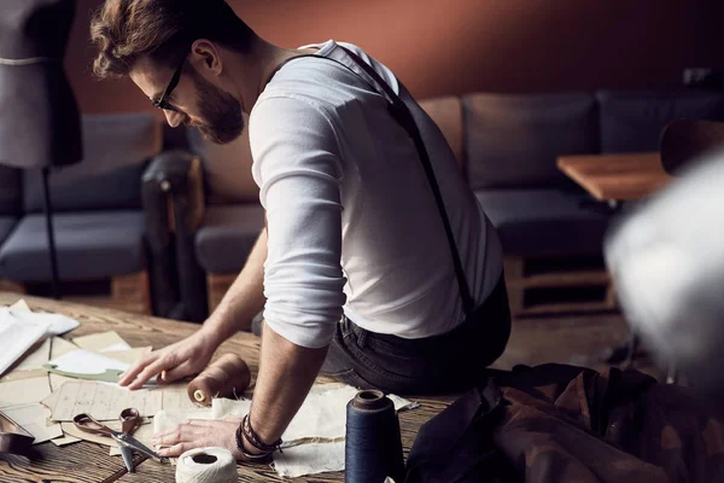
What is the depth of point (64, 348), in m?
1.913
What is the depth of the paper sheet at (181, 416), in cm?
155.1
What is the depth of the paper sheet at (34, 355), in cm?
185.4
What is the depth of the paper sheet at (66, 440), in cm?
150.7
